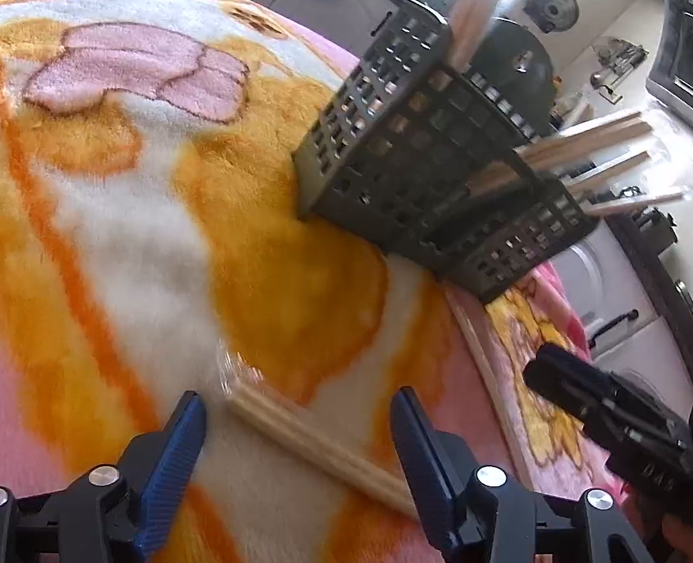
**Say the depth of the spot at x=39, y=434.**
7.3 cm

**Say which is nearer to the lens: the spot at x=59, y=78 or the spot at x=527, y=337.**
the spot at x=59, y=78

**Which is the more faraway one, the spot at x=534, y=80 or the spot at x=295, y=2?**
the spot at x=295, y=2

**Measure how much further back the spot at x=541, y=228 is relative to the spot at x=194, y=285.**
10.2 cm

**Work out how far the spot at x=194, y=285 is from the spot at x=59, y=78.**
14.3 cm

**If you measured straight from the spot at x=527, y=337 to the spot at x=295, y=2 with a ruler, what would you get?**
140.8 cm

